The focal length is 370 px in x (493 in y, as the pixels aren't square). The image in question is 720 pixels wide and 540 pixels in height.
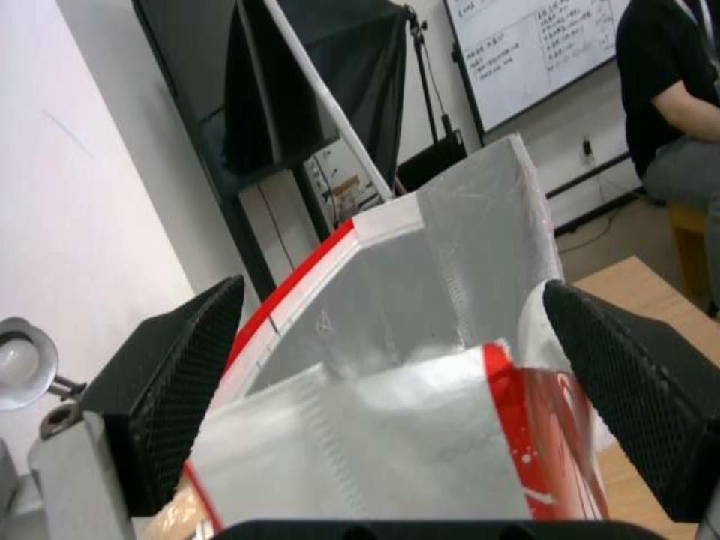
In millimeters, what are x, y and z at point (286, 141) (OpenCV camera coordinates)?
(-236, -303, 1114)

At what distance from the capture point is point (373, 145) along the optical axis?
1229 millimetres

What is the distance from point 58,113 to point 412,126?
6.724 feet

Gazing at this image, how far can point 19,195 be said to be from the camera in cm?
83.8

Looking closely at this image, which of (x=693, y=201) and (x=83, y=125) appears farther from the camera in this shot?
(x=693, y=201)

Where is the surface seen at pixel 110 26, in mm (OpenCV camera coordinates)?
(-589, -431, 834)

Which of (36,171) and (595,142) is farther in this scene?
(595,142)

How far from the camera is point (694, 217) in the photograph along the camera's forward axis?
55.63 inches

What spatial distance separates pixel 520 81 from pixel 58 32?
2.204 meters

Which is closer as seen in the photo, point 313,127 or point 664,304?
point 664,304

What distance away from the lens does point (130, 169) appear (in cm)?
80.0

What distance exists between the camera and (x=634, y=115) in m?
1.372

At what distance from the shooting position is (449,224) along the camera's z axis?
360 mm

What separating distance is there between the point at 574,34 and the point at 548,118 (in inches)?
17.44

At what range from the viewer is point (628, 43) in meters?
1.281

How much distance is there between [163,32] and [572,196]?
2.586m

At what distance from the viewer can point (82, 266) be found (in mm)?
866

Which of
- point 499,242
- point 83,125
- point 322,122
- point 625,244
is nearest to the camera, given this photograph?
point 499,242

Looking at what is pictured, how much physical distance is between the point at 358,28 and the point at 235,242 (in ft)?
2.316

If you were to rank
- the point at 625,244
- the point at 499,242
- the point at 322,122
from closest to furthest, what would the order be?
the point at 499,242 < the point at 322,122 < the point at 625,244

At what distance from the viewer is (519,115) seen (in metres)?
2.248

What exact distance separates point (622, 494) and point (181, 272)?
83.9 cm

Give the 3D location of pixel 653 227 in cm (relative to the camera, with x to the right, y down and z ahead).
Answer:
(174.2, -20.3, 215.2)
